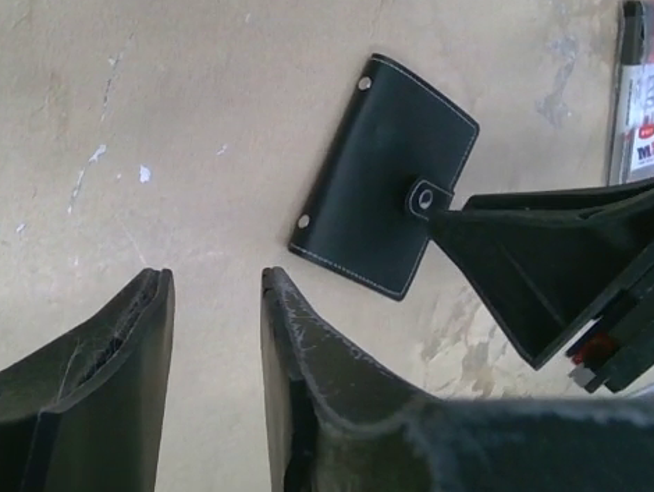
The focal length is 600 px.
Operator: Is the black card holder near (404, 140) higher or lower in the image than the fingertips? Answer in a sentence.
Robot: The black card holder near (404, 140) is higher in the image.
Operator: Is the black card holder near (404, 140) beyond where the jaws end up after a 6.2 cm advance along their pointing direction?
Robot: yes
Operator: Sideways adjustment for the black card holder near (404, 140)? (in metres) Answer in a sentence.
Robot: Centering the tool tip on the black card holder near (404, 140) calls for a sideways translation of 0.086 m right.
